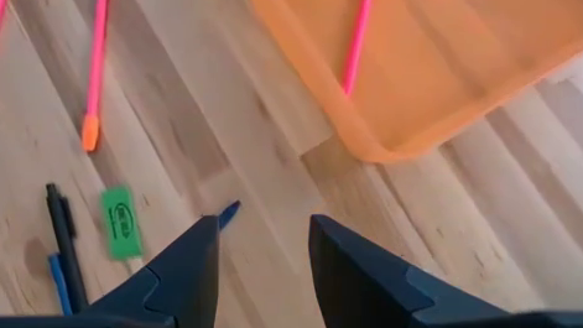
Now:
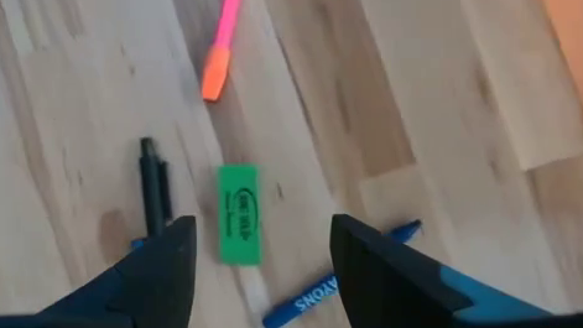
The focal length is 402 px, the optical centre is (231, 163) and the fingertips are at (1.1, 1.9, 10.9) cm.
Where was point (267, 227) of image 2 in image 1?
[142, 226]
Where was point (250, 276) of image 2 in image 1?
[137, 264]
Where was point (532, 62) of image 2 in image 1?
[287, 88]
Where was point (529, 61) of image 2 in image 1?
[285, 88]
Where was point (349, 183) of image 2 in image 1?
[191, 186]
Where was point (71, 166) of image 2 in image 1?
out of view
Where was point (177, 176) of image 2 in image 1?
[75, 204]
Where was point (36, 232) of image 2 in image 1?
out of view
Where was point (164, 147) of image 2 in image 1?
[63, 187]
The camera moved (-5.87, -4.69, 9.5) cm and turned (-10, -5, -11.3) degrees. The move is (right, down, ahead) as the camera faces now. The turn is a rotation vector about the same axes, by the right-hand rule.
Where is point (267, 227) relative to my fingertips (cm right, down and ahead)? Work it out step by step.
In image 1: (142, 226)
Lens distortion: small
Without the rotation = (142, 226) rotated by (10, 5, 11.3) degrees = (175, 141)
Disparity in x = 175 - 267 = -92 px
Pixels from centre = 175 - 231 = -56 px
Depth = (focal length * move right - pixels from centre * move ahead) / disparity = (402 * (-5.87) - (-56) * 9.5) / (-92) = (-2359.74 - (-532)) / (-92) = -1827.74 / (-92) = 19.9 cm
Right of the camera = (x - centre x) * depth / focal length = (267 - 231) * 19.9 / 402 = 1.8 cm
Down from the camera = (y - centre y) * depth / focal length = (227 - 163) * 19.9 / 402 = 3.2 cm
Offset = (right, down, depth) - fingertips = (1.8, 3.2, 19.9) - (1.1, 1.9, 10.9) = (0.7, 1.3, 9.0) cm
Between the fingers? no
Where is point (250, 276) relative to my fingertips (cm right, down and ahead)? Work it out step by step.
In image 1: (137, 264)
Lens distortion: small
Without the rotation = (137, 264) rotated by (10, 5, 11.3) degrees = (165, 175)
Disparity in y = 175 - 276 = -101 px
Pixels from centre = 175 - 163 = 12 px
Depth = (focal length * move down - pixels from centre * move ahead) / disparity = (402 * (-4.69) - 12 * 9.5) / (-101) = (-1885.38 - 114) / (-101) = -1999.38 / (-101) = 19.8 cm
Right of the camera = (x - centre x) * depth / focal length = (250 - 231) * 19.8 / 402 = 0.9 cm
Down from the camera = (y - centre y) * depth / focal length = (276 - 163) * 19.8 / 402 = 5.6 cm
Offset = (right, down, depth) - fingertips = (0.9, 5.6, 19.8) - (1.1, 1.9, 10.9) = (-0.2, 3.7, 8.9) cm
Between the fingers? no
